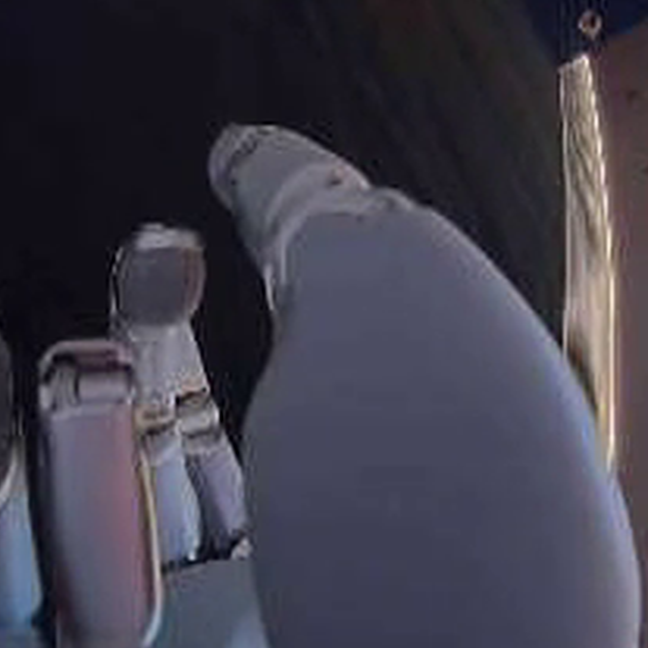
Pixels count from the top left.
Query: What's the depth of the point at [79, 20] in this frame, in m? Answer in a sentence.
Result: The point at [79, 20] appears at a camera distance of 0.22 meters.
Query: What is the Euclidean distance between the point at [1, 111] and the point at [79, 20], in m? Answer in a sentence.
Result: The actual distance between the point at [1, 111] and the point at [79, 20] is close to 0.08 meters.
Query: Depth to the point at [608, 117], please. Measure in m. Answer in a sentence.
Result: From the lens, the point at [608, 117] is about 2.22 meters away.
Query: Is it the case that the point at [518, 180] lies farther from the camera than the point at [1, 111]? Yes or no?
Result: yes
